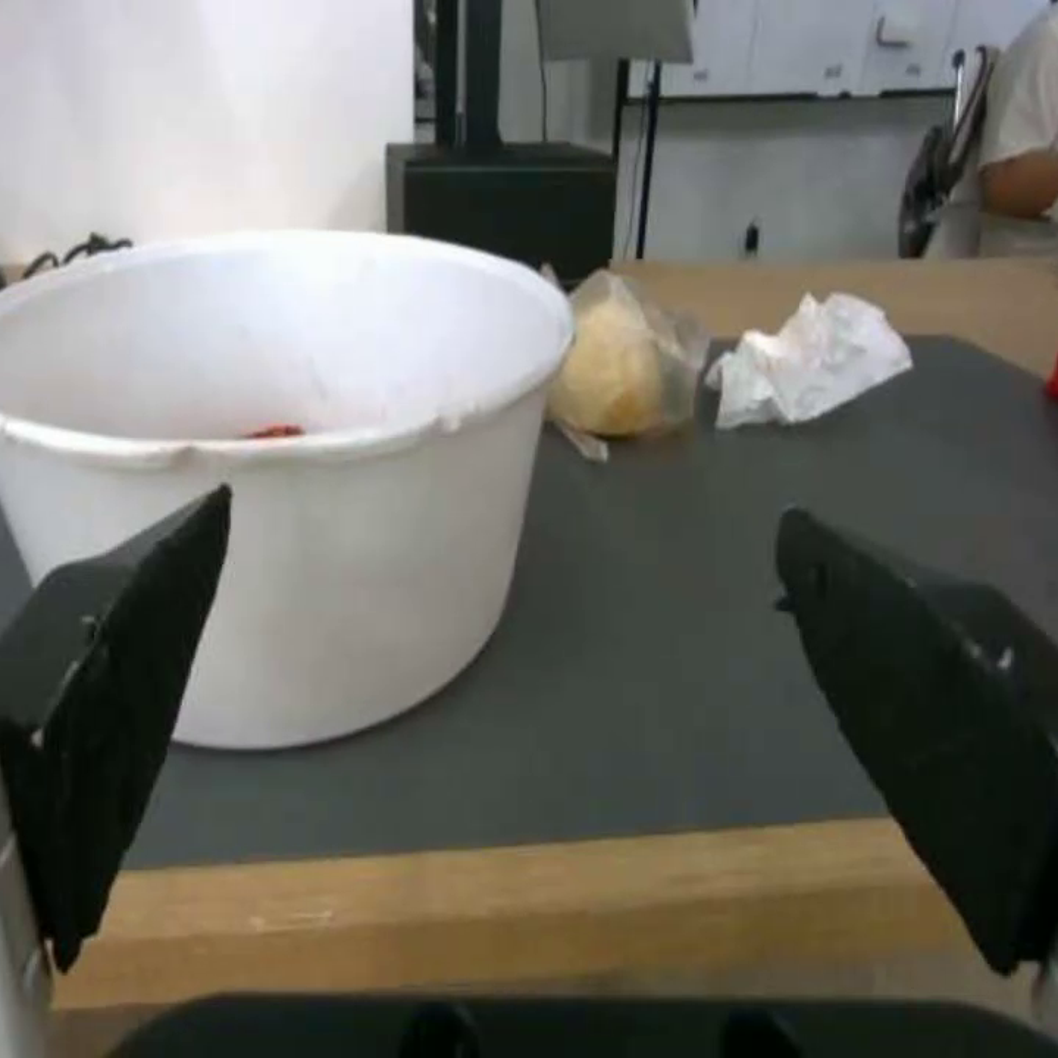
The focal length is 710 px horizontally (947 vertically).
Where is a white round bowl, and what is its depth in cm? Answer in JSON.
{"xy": [271, 470], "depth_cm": 18.2}
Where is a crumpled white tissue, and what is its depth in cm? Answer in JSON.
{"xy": [811, 357], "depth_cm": 41.6}
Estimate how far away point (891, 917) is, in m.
0.210
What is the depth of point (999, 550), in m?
0.325
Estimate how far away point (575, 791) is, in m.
0.227
